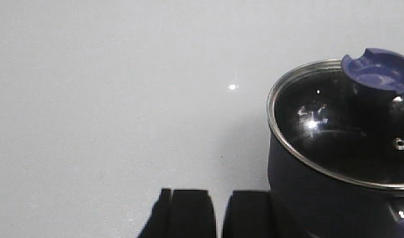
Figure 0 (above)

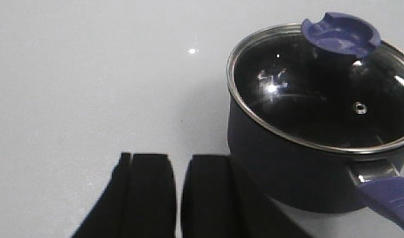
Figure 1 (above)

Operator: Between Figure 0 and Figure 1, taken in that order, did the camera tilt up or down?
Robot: down
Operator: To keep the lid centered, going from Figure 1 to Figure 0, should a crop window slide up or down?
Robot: down
